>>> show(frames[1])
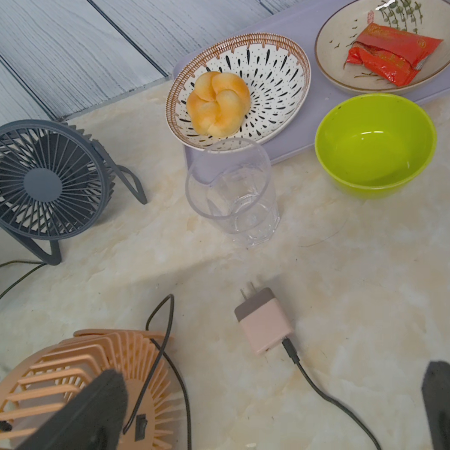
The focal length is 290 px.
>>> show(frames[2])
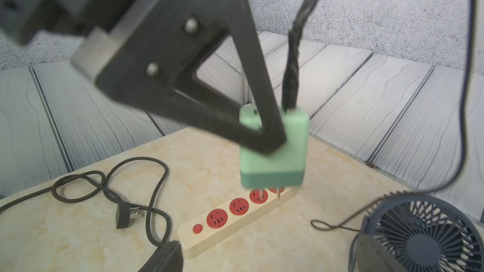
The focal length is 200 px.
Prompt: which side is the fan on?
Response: right

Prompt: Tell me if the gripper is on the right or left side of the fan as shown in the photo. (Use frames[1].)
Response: right

